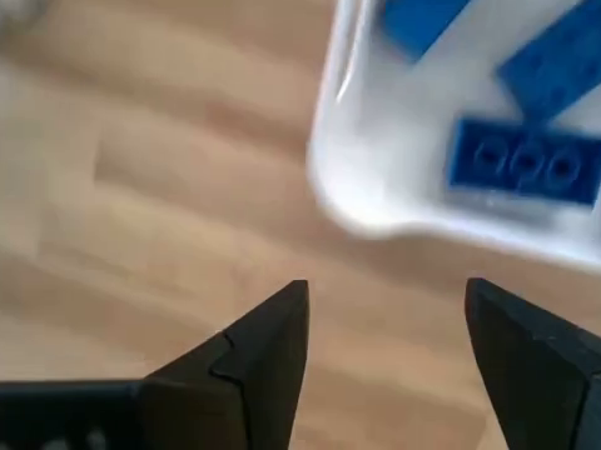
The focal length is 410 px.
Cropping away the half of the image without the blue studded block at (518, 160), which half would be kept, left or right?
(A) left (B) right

(B) right

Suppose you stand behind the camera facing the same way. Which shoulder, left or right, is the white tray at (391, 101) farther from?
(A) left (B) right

(A) left

